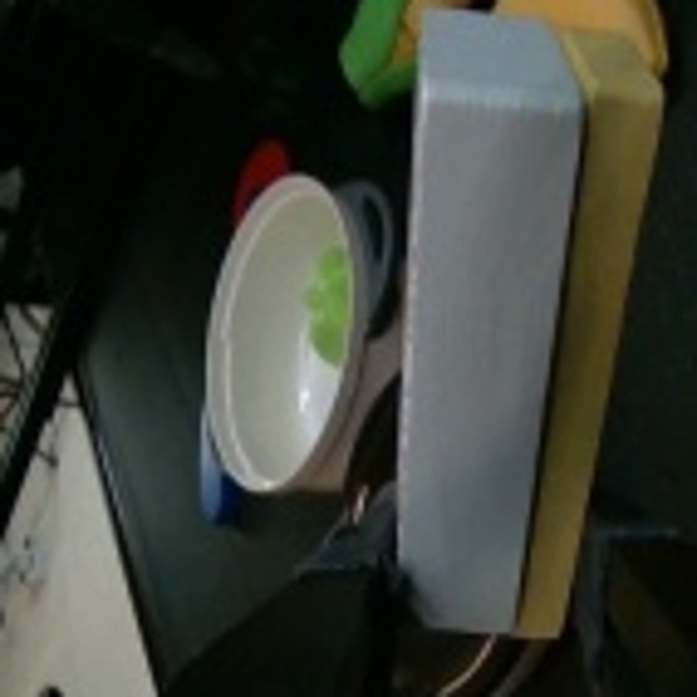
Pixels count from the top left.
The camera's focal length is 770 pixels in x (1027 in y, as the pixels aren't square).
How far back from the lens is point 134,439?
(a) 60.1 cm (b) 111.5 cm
(a) 60.1 cm
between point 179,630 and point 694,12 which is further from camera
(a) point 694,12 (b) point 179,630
(b) point 179,630
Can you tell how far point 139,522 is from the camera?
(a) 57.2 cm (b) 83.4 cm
(a) 57.2 cm
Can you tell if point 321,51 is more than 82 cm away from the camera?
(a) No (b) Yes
(a) No
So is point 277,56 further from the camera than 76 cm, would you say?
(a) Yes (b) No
(b) No
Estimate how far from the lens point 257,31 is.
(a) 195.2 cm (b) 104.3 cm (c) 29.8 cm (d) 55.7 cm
(d) 55.7 cm
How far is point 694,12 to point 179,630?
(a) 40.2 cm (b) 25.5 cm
(a) 40.2 cm
